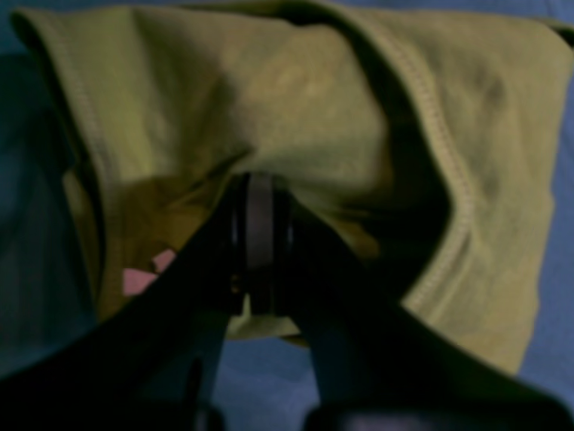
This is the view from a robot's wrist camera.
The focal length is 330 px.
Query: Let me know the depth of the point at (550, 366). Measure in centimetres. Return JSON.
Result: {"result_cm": 18.2}
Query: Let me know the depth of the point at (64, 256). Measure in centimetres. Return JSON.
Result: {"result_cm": 17.5}
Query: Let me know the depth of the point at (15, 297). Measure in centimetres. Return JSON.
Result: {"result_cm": 17.5}
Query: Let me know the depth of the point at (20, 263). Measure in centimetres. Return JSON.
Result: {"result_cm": 17.4}
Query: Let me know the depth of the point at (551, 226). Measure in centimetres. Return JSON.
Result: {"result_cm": 18.6}
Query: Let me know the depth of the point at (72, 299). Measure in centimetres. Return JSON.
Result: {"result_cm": 17.5}
